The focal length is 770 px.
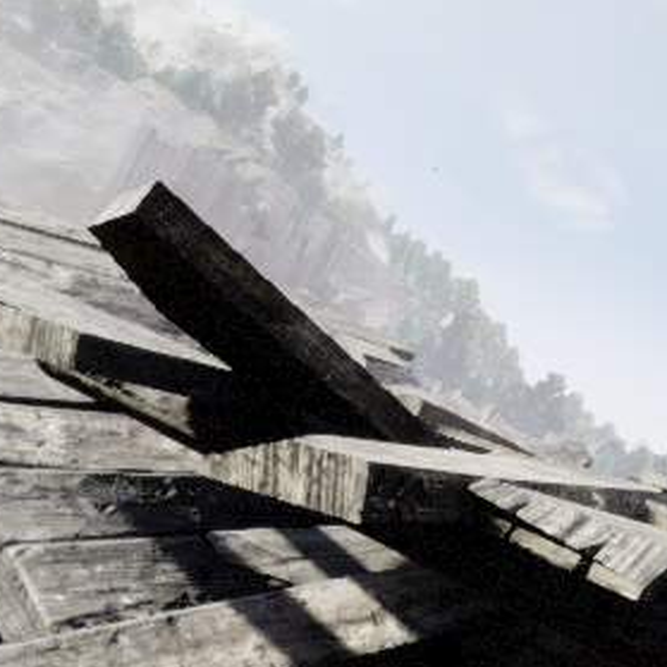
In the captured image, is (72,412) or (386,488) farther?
(72,412)

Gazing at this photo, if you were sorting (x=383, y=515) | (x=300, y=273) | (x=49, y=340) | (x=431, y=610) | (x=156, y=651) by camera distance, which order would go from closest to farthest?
(x=383, y=515)
(x=49, y=340)
(x=156, y=651)
(x=431, y=610)
(x=300, y=273)

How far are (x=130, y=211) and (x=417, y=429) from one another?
1.35m

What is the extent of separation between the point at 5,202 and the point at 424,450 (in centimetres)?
629

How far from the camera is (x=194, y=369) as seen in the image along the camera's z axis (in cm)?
292

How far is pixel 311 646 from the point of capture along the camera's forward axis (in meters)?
3.93

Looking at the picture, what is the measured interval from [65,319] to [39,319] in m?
1.83

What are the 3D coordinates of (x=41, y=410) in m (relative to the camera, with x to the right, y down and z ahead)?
(-1.71, 0.50, 4.96)

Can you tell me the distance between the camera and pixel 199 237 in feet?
8.34

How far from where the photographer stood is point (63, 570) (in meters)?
3.82

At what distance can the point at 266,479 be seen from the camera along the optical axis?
196 cm

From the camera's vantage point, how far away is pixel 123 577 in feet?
13.0

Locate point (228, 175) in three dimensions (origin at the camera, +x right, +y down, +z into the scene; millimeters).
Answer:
(-9537, -14882, 79935)

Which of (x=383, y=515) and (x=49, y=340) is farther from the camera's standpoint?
(x=49, y=340)

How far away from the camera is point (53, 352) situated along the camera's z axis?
2638mm

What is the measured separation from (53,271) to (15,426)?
8.85 feet

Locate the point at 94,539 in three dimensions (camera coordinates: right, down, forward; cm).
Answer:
(-120, 109, 413)

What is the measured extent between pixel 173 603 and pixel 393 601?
4.50 feet

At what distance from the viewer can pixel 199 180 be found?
80.6 metres

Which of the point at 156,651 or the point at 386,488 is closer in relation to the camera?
the point at 386,488

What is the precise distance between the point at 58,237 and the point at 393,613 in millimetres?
5133

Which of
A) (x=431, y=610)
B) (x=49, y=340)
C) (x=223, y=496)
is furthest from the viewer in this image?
(x=223, y=496)

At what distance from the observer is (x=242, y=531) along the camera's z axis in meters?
4.74
